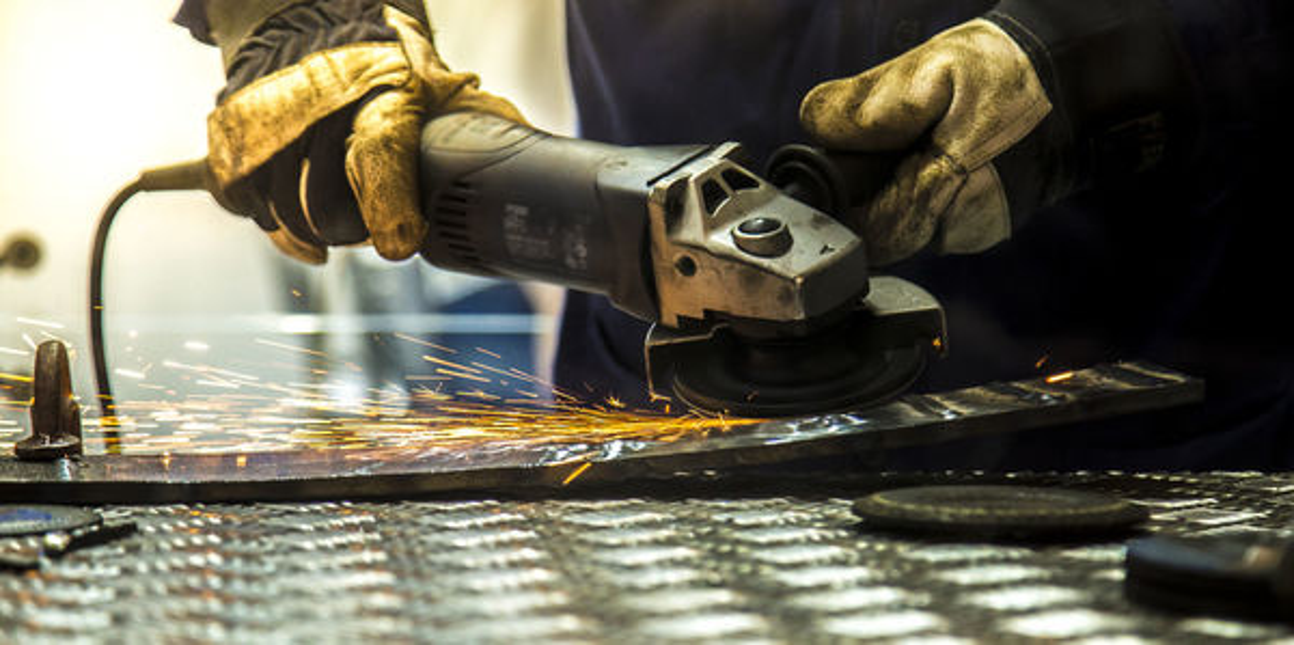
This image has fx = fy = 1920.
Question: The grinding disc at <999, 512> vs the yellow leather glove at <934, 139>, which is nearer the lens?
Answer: The grinding disc

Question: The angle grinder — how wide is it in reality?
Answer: 0.112 meters

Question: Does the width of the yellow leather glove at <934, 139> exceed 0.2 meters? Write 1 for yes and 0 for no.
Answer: 0

